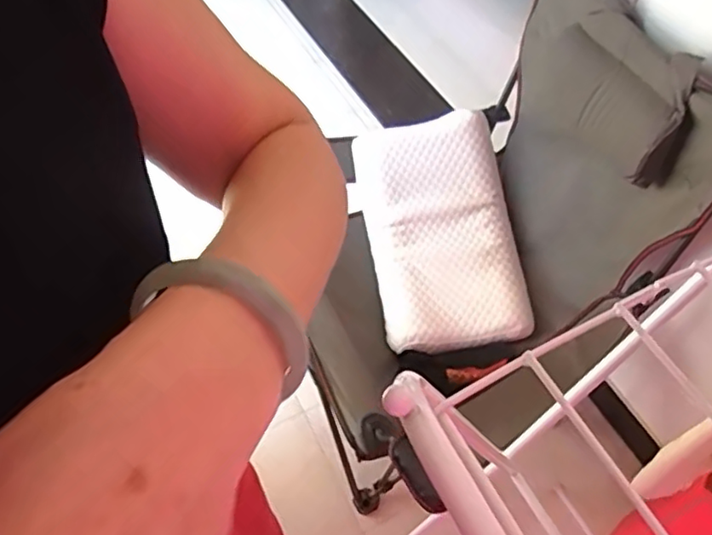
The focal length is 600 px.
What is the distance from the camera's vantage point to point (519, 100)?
1.207 metres

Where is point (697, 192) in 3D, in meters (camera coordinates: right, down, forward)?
(0.509, -0.111, 0.897)

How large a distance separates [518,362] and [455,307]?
31.74 inches

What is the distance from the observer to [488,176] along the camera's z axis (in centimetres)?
124.2

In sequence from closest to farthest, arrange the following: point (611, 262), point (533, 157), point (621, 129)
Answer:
1. point (621, 129)
2. point (611, 262)
3. point (533, 157)

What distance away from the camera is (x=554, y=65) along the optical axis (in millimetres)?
1076

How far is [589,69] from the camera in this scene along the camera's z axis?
3.227ft

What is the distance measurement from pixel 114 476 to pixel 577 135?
1056 mm

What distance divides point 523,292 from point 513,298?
25 mm

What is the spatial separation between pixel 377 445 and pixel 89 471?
86.6cm

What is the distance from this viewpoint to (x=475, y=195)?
123.3cm

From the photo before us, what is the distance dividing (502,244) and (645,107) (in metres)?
0.400

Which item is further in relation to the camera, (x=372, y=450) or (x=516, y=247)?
(x=516, y=247)

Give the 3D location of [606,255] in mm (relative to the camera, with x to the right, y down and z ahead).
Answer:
(443, -22, 1066)

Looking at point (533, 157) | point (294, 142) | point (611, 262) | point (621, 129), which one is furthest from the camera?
point (533, 157)

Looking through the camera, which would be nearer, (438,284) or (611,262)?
(611,262)

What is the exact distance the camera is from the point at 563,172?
1121mm

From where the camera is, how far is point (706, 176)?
0.876 m

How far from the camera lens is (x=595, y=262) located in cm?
109.2

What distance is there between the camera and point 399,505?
1.266m

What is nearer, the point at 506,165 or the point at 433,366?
the point at 433,366

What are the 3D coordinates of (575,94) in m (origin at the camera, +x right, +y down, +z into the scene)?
(0.375, -0.295, 1.032)

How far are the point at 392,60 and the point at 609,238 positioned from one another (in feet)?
4.539
